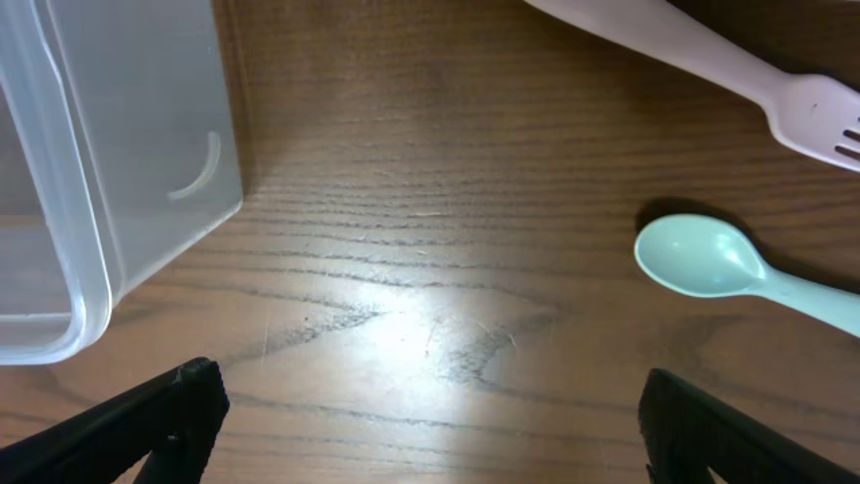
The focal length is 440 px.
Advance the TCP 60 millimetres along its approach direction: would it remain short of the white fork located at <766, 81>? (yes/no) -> Yes
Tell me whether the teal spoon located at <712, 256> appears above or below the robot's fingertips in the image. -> Above
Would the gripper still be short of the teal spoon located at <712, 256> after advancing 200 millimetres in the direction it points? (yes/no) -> No
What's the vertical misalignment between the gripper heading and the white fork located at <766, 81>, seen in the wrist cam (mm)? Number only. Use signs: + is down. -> -59
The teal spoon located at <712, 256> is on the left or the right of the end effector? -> right
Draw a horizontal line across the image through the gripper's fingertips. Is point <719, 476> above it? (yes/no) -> No
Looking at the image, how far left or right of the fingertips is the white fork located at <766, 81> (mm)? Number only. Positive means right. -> +121
